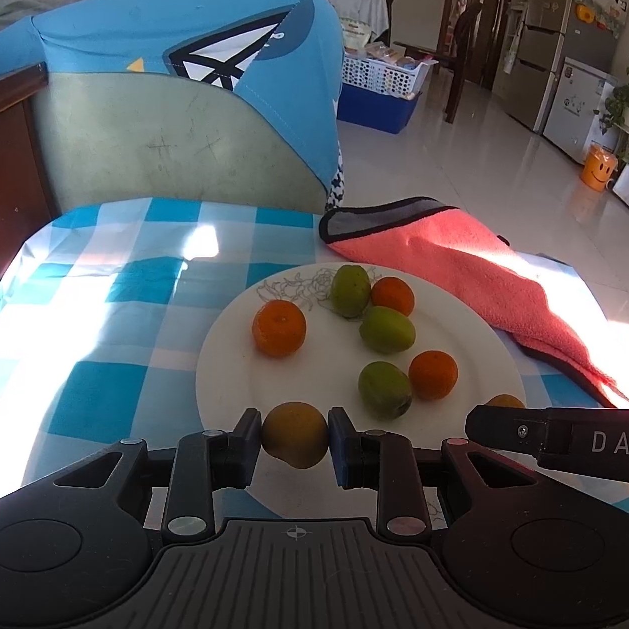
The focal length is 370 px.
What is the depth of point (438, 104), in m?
2.103
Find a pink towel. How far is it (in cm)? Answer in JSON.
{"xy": [457, 262], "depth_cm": 29.4}
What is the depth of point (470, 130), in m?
1.807
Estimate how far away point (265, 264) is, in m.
0.306
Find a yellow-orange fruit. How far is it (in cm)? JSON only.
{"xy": [294, 420], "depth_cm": 13.3}
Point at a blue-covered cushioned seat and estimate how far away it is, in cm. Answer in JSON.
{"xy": [177, 130], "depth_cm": 30.5}
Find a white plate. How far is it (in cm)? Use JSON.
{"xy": [227, 381], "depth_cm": 20.6}
